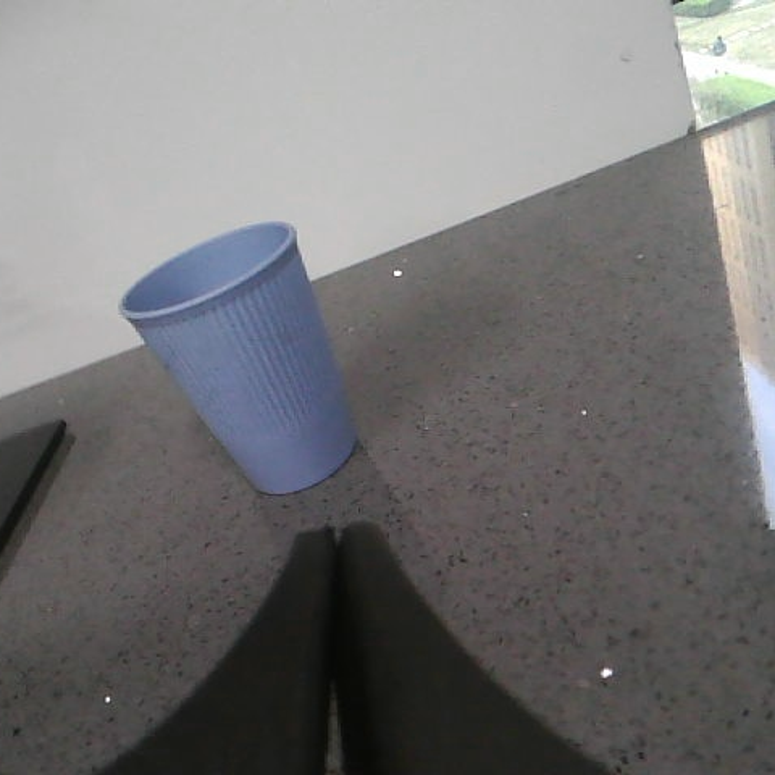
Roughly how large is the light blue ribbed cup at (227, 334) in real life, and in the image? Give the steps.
True size ≈ 12.4 cm
Edges: (199, 245), (278, 492)
Size in pixels = √((278 - 199)² + (492 - 245)²) = 259 px
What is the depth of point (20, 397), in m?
0.618
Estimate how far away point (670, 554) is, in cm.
25.5
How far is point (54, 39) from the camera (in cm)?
52.4
